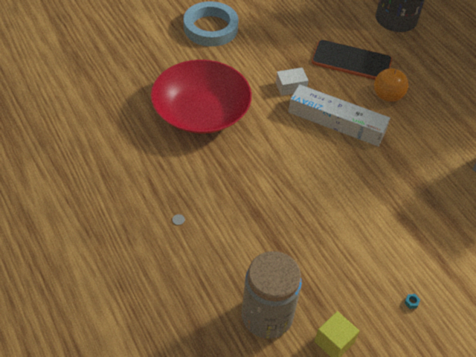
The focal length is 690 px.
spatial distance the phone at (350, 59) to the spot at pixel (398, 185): 0.30 meters.
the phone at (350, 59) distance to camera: 1.34 meters.
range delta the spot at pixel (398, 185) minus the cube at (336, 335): 0.22 meters.
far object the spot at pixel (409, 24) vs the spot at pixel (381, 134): The spot at pixel (409, 24).
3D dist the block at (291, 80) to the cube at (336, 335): 0.51 meters.
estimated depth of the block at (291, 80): 1.27 meters.
